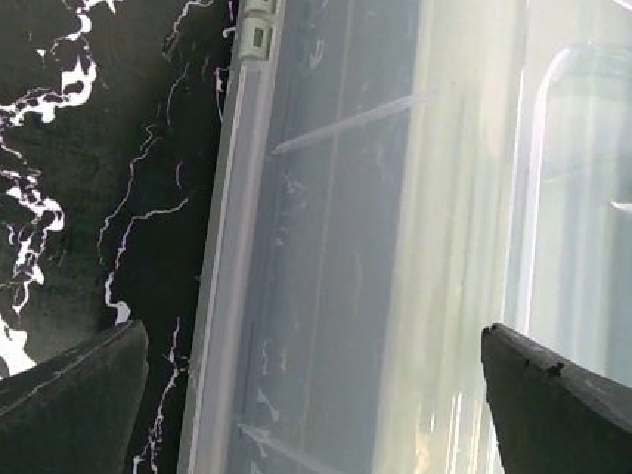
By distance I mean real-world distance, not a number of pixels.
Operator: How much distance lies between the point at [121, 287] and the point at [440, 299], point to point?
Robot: ~0.214 m
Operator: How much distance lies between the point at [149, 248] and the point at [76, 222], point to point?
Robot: ~0.041 m
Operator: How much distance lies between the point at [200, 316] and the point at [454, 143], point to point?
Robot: ~0.192 m
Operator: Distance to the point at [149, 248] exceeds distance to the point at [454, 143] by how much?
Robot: Roughly 0.162 m.
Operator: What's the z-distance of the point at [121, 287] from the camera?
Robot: I'd say 0.314 m.
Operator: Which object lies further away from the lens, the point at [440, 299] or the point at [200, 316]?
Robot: The point at [200, 316] is the farther one.
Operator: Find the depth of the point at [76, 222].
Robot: 0.306 m or so.
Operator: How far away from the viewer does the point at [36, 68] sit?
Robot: Close to 0.302 m.
